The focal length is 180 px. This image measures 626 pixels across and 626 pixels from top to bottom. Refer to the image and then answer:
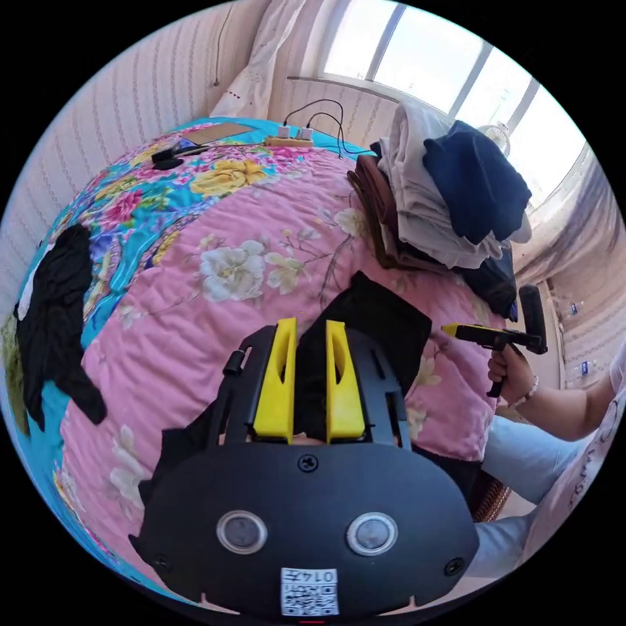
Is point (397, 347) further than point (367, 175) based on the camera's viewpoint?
No

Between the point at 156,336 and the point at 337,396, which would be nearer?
the point at 337,396

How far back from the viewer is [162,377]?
0.19 metres

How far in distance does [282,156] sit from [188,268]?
20.63 inches

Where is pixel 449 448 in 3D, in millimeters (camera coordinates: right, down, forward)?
(244, 233, 227)

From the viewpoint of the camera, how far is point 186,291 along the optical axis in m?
0.23

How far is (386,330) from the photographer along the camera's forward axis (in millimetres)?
277

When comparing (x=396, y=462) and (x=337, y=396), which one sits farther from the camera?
(x=337, y=396)

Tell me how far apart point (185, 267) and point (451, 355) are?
1.633ft

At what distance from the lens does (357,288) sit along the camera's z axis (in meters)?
0.29

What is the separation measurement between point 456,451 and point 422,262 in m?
0.39

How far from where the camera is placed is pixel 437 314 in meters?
0.32

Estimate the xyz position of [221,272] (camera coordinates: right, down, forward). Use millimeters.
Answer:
(-140, -70, 251)

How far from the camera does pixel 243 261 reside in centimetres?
26.6

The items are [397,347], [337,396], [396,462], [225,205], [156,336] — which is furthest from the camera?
[225,205]

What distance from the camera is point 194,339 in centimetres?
21.5

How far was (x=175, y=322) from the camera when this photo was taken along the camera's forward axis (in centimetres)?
21.5

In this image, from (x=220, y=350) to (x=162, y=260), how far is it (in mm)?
218

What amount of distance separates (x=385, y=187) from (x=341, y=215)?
0.367 ft

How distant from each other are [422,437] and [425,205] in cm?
36.3

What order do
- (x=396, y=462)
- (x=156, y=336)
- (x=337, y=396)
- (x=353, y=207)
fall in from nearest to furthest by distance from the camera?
(x=396, y=462), (x=337, y=396), (x=156, y=336), (x=353, y=207)

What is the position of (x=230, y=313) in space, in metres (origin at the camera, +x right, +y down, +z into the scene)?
(-0.116, -0.008, 0.237)

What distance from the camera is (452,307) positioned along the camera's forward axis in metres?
0.34
